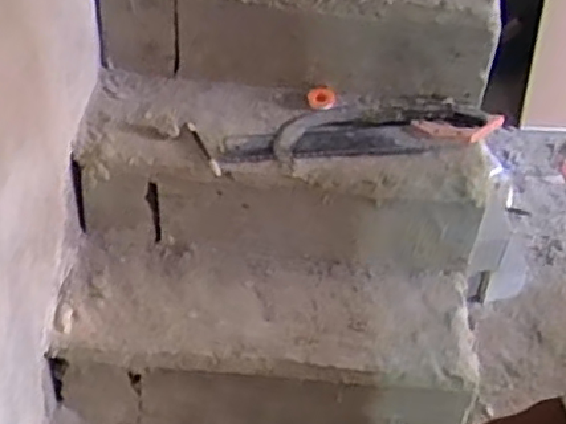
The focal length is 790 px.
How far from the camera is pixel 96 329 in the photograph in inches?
55.29

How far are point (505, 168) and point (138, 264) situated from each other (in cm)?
111.9

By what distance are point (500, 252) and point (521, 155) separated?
60.7 centimetres

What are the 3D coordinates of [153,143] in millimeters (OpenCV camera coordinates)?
(-238, -125, 1440)

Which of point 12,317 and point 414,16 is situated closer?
point 12,317

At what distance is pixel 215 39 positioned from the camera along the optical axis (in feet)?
4.912

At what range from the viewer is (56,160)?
1.360 meters

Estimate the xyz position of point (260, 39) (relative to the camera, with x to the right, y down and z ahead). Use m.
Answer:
(-0.043, -0.328, 1.488)

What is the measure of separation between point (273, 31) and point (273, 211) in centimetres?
33.9

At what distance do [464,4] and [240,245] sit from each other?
61.5 cm

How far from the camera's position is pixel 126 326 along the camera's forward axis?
55.99 inches

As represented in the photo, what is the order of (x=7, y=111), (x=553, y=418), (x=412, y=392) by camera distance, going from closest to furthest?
(x=553, y=418) < (x=7, y=111) < (x=412, y=392)

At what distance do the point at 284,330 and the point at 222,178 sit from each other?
302 mm

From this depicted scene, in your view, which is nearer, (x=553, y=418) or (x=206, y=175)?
(x=553, y=418)

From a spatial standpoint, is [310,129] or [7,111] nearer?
[7,111]

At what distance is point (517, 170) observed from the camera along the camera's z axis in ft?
7.115

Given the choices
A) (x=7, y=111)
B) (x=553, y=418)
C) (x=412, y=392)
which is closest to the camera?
(x=553, y=418)

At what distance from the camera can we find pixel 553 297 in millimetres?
1859

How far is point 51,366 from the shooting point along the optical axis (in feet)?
4.543

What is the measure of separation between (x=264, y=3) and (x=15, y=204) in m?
0.594

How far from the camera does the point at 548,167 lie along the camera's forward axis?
7.163 ft

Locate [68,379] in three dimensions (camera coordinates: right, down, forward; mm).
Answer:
(-395, 308, 1443)

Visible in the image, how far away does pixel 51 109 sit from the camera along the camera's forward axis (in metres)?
1.290
